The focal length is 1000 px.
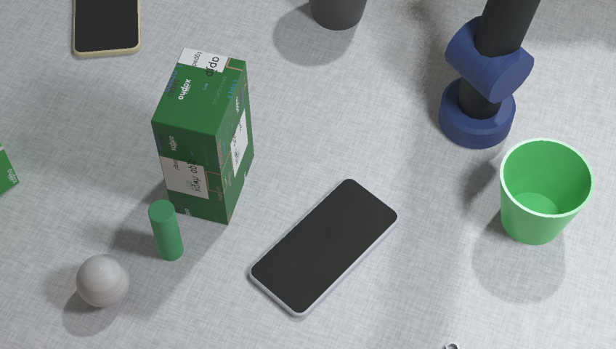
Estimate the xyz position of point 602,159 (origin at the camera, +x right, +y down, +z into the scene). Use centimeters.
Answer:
(31.3, -1.6, 106.0)

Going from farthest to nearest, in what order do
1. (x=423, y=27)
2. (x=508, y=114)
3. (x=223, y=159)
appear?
(x=423, y=27) > (x=508, y=114) > (x=223, y=159)

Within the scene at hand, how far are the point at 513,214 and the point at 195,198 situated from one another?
1.021 feet

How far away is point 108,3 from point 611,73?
0.584m

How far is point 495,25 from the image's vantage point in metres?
0.938

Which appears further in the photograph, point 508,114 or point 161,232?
point 508,114

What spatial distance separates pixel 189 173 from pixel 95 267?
12.4cm

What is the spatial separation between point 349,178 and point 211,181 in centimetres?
16.1

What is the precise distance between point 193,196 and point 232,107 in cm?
11.6

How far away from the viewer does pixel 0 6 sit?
1177 mm

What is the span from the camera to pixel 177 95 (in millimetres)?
905

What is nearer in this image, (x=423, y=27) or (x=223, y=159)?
(x=223, y=159)

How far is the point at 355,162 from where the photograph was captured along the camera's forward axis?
105.9 cm

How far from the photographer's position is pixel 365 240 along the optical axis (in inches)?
39.37

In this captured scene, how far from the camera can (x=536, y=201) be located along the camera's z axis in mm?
1028

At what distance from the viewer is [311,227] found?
1008 mm

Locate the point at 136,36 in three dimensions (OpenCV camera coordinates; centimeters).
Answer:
(-19.7, -15.8, 114.2)

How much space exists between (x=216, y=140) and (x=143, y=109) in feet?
0.766

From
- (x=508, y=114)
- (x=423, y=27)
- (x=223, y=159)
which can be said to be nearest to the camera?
(x=223, y=159)

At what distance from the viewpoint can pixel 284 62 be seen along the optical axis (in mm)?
1131

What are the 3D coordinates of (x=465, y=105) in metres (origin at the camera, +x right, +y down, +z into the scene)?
(0.164, -0.072, 1.036)

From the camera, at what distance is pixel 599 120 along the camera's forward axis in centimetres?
108.7
